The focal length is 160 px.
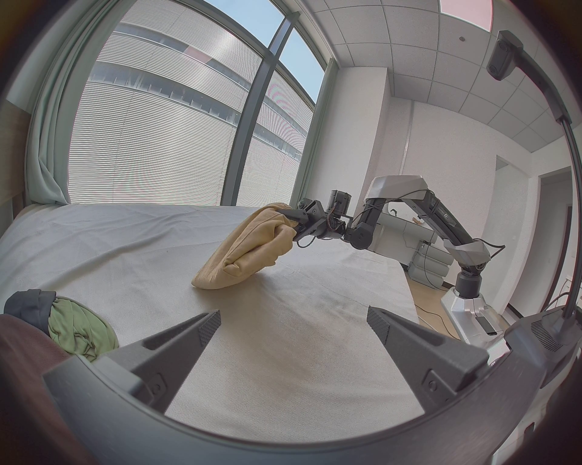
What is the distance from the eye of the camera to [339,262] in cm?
70.4

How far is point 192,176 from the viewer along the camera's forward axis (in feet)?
3.652

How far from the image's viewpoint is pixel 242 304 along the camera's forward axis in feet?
1.043

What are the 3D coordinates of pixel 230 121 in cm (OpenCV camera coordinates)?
(-54.9, -102.0, 119.7)

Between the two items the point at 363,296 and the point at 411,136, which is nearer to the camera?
the point at 363,296

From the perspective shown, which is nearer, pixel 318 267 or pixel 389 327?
pixel 389 327

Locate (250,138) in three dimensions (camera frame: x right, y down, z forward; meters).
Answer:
(-0.373, -0.875, 1.296)

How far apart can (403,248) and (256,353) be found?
9.263 feet

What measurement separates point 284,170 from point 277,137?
0.412 metres

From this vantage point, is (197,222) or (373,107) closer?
(197,222)

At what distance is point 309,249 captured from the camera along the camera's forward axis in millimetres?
773

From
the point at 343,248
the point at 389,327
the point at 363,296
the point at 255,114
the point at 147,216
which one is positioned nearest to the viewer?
the point at 389,327

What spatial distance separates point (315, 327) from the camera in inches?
12.15

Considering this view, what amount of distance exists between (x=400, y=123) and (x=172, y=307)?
339.2cm

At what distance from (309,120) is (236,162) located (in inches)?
56.93

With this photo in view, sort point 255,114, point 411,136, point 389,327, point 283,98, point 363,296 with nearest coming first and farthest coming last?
point 389,327, point 363,296, point 255,114, point 283,98, point 411,136

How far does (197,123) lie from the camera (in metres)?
0.963

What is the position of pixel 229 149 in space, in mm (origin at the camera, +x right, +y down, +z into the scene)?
(-577, -785, 1311)

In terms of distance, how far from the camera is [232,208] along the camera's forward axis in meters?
1.277

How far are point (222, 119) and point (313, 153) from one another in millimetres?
1271

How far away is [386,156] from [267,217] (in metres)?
2.817

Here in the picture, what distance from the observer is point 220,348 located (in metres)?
0.206

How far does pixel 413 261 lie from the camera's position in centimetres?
206.7
